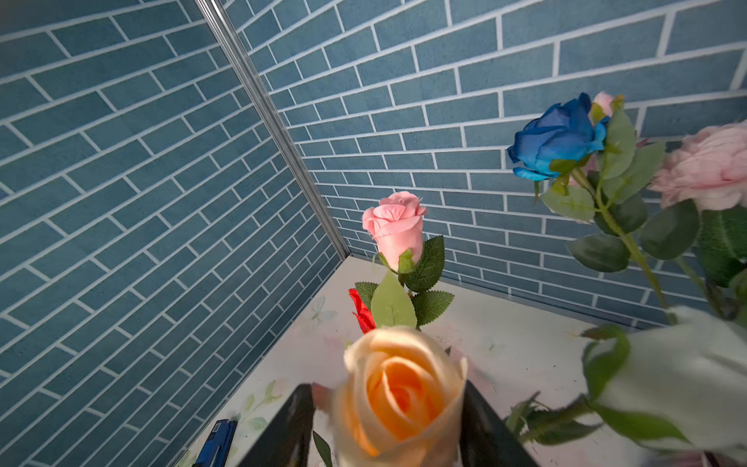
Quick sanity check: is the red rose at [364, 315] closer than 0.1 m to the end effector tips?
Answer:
No.
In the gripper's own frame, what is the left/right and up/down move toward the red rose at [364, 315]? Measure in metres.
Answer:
In the gripper's own frame, pointing the fingers straight at the red rose at [364, 315] calls for a shift of 0.013 m to the left and 0.089 m down.
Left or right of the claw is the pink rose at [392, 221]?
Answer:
Aligning the TCP with the pink rose at [392, 221] requires a shift to the right.
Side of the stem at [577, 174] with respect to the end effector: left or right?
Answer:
Measured against the claw, the stem at [577, 174] lies right.
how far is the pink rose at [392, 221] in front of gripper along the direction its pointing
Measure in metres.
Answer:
The gripper's remaining advance to be level with the pink rose at [392, 221] is 0.124 m.
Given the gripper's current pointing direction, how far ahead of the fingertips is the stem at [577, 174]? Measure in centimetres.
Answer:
Along the gripper's pointing direction, the stem at [577, 174] lies ahead of the fingertips by 14.6 cm.
